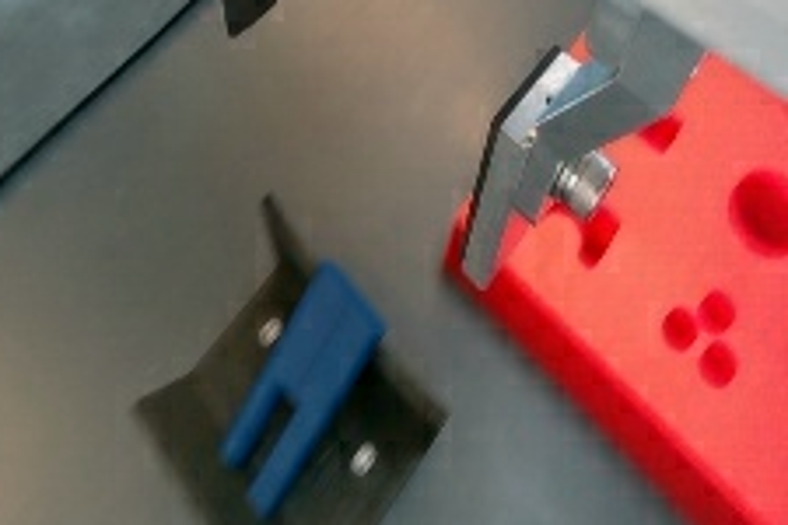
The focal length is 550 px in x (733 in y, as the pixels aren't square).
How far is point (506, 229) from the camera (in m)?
0.118
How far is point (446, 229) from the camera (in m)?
0.349
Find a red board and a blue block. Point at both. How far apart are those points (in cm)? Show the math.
Red board: at (663, 316), depth ≈ 27.4 cm
Blue block: at (330, 334), depth ≈ 26.0 cm
Difference across the image ≈ 16.8 cm
Depth difference = 27.4 - 26.0 = 1.4 cm
Distance = √(difference across the image² + depth difference²) = √(16.8² + 1.4²) = 16.9 cm
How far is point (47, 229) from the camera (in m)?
0.359
